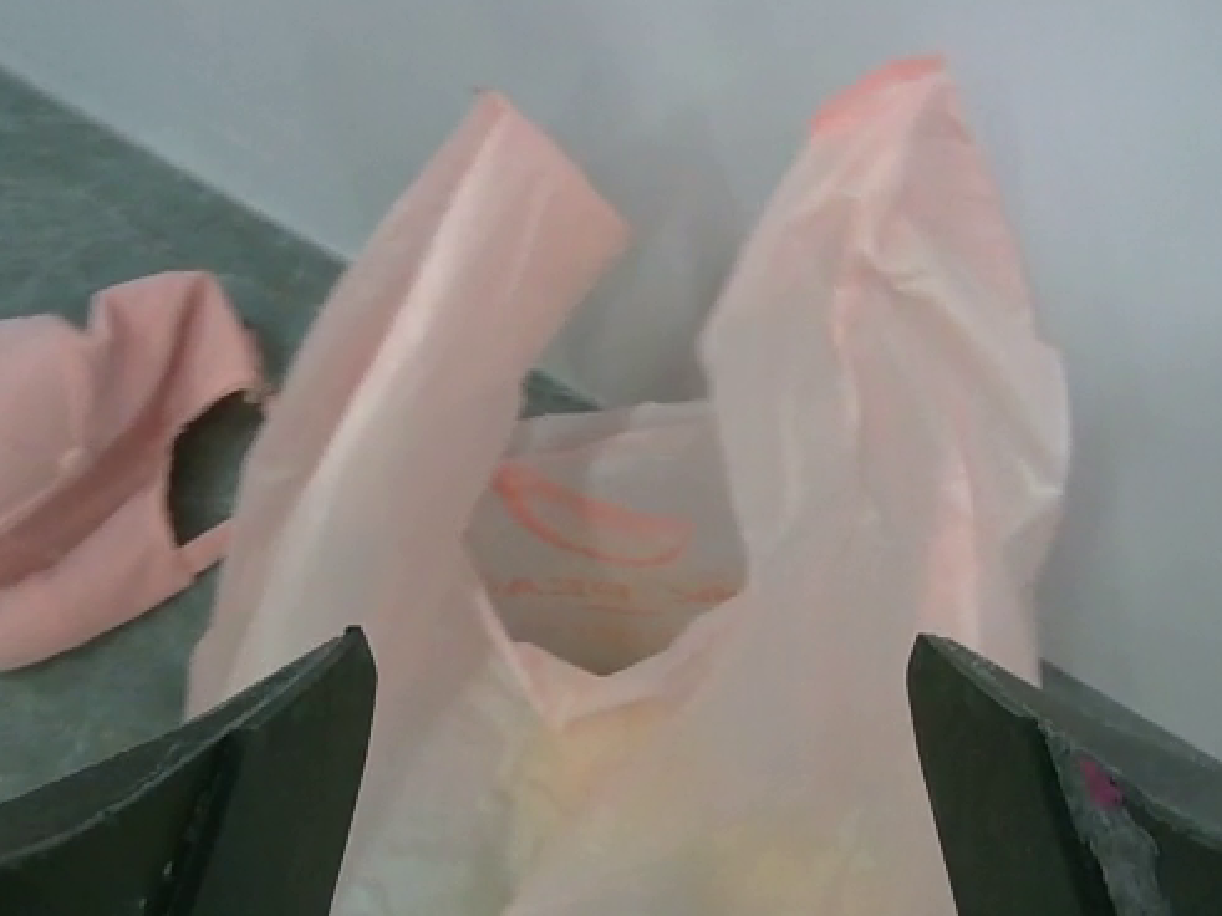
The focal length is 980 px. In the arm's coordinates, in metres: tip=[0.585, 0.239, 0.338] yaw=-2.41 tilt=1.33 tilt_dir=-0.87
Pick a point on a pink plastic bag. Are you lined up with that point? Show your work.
Pink plastic bag: at (643, 889)
Where the gripper would land if it went straight down: (589, 827)
Gap right in the image ≈ 0.016 m
Gap up in the image ≈ -0.016 m
Image right, in the arm's axes = (cos(yaw), sin(yaw)) = (cos(-2.41), sin(-2.41)) = (-0.744, -0.668)
Image up, in the arm's axes = (-sin(yaw), cos(yaw)) = (0.668, -0.744)
Move = gap right × image right + gap up × image up = 0.016 × (-0.744, -0.668) + (-0.016) × (0.668, -0.744) = (-0.023, 0.001) m
Target = tip + move = (0.585, 0.239) + (-0.023, 0.001) = (0.562, 0.240) m
Length of the move = √((-0.023)² + 0.001²) = 0.023 m
Lined up (within 0.02 m)? 0.023 ≥ 0.02, so no
